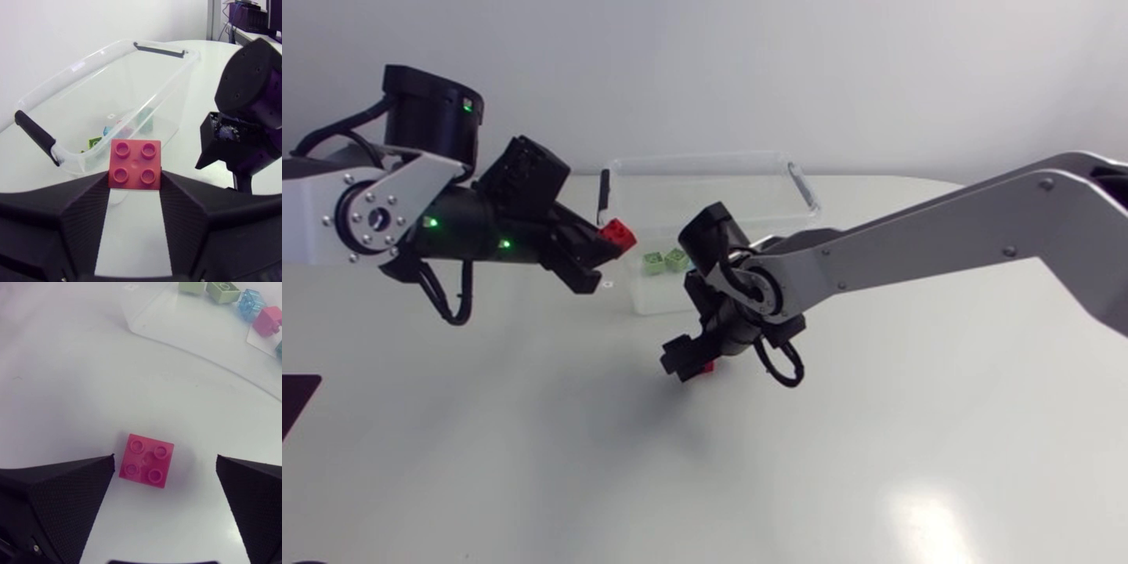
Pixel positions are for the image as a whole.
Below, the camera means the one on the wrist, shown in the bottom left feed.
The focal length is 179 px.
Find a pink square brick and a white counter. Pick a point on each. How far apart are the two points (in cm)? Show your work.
Pink square brick: at (147, 461), depth ≈ 11.5 cm
White counter: at (41, 399), depth ≈ 14.4 cm
Offset across the image ≈ 12.0 cm
Depth offset = 14.4 - 11.5 = 2.9 cm
Distance = √(offset across the image² + depth offset²) = √(12.0² + 2.9²) = 12.3 cm
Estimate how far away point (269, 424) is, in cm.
14.6
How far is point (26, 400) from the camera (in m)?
0.143
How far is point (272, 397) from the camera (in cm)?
15.4
